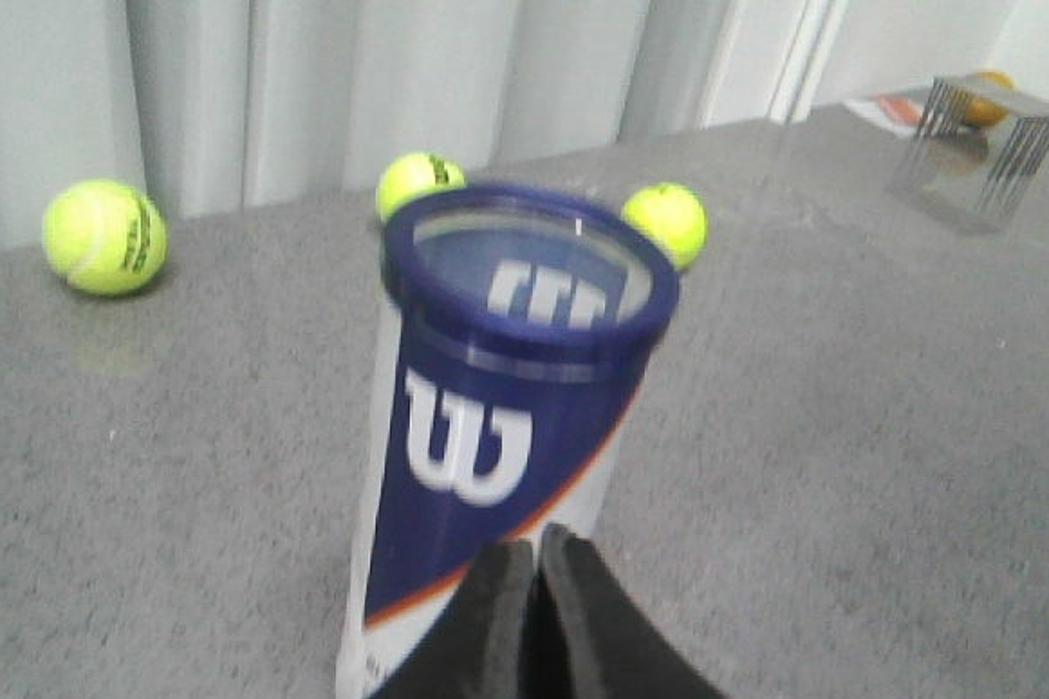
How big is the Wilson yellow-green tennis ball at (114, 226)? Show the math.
Physical size ≈ 6.3 cm
Edges: (64, 277), (145, 196)
Apparent size = √((145 − 64)² + (277 − 196)²) = 115 px
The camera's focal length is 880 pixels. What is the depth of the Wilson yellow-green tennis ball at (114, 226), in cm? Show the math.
Distance = focal length × physical size ÷ apparent size = 880 × 6.3 ÷ 115 = 48.2 cm
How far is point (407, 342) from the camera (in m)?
0.209
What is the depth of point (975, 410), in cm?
58.9
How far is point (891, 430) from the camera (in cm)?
55.3
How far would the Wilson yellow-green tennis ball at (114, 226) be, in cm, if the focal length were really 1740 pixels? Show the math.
Distance = focal length × physical size ÷ apparent size = 1740 × 6.3 ÷ 115 = 95.3 cm
